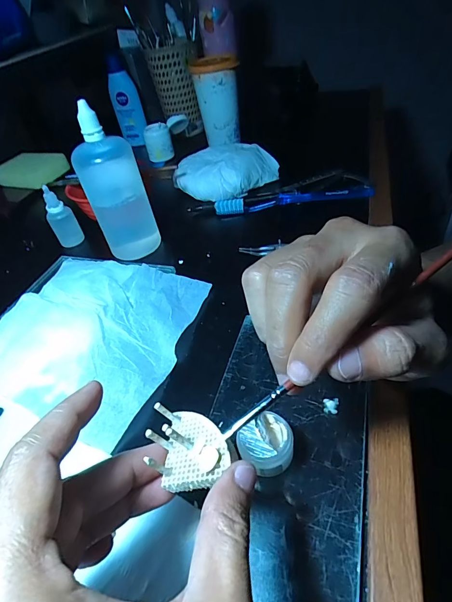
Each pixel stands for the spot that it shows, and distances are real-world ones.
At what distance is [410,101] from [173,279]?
818 millimetres

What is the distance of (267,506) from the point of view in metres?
0.204

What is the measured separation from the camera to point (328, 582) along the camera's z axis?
0.578ft

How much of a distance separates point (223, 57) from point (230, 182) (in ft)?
0.811

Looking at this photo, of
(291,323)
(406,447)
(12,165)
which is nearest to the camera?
(291,323)

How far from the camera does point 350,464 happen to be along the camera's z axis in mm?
214

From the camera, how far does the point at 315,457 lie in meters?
0.221

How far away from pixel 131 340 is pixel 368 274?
0.217 meters

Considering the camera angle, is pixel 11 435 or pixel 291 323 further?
pixel 11 435

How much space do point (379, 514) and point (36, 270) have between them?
54.0cm

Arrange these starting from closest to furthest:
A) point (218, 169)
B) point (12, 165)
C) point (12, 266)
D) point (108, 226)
point (108, 226) → point (218, 169) → point (12, 266) → point (12, 165)

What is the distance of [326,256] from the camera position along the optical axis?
16.8 centimetres

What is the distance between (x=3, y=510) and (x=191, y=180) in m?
0.424

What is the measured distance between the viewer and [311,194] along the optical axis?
42.9cm

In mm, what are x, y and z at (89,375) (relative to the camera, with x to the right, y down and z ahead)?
(-106, 58, 279)

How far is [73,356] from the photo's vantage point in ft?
0.971

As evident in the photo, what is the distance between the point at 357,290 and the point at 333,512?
13.2 cm

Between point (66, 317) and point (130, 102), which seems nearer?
point (66, 317)

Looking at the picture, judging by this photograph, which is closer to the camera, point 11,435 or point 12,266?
point 11,435

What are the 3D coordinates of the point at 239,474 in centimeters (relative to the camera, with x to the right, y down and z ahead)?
(0.6, 7.3, 15.0)

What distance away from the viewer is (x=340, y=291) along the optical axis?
0.473 feet

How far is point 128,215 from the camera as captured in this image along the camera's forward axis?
0.402 m

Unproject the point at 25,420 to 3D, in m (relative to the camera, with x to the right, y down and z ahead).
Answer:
(-0.141, 0.085, 0.253)
